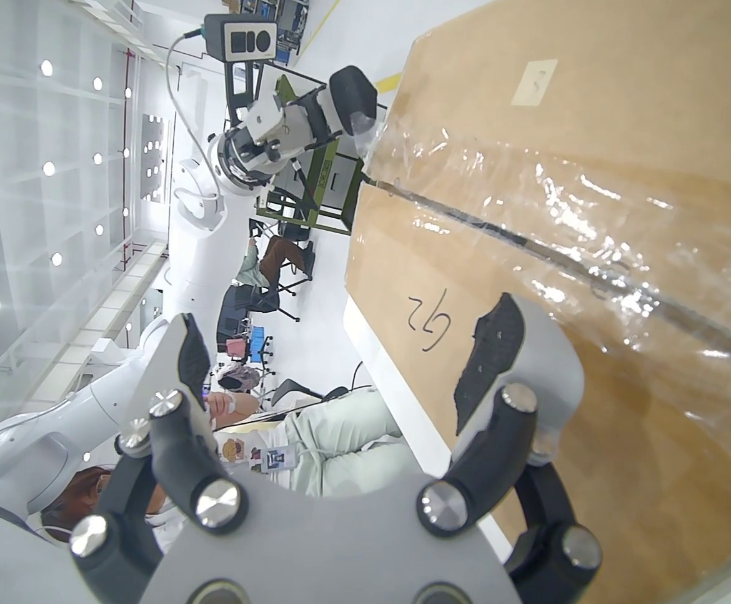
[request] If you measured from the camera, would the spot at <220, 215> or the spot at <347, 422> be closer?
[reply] The spot at <220, 215>
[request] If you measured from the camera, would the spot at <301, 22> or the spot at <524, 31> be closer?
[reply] The spot at <524, 31>
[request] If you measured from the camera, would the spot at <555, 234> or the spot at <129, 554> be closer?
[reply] The spot at <129, 554>
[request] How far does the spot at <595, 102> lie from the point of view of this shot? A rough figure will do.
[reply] 11cm
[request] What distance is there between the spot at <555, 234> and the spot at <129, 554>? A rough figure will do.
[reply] 16cm
